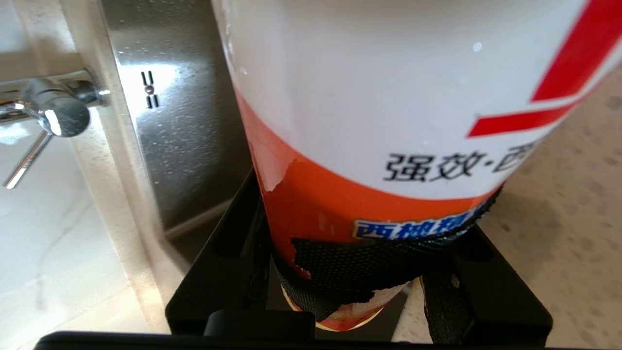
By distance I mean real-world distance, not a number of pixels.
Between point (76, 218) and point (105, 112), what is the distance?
0.685 ft

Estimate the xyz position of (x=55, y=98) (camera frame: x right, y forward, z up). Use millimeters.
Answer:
(-277, 337, 87)

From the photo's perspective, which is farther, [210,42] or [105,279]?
[105,279]

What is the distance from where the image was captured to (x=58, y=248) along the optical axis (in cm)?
51.6

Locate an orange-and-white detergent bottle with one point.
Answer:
(388, 97)

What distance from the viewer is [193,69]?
1.462 feet

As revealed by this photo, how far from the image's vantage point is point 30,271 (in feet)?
1.637

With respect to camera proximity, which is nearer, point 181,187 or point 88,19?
point 88,19

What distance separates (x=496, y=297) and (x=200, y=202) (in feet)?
1.783

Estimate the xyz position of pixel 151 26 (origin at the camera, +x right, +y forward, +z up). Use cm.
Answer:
(-19.7, 38.4, 18.8)

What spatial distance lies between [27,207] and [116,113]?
215 millimetres

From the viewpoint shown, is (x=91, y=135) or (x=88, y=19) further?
(x=91, y=135)

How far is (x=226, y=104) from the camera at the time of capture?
1.673ft

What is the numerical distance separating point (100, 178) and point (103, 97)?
0.570ft

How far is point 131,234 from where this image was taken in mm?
600

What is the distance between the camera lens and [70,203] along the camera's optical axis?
1.639ft

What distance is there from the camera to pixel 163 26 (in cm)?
39.3

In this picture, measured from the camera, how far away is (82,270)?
56.3 centimetres
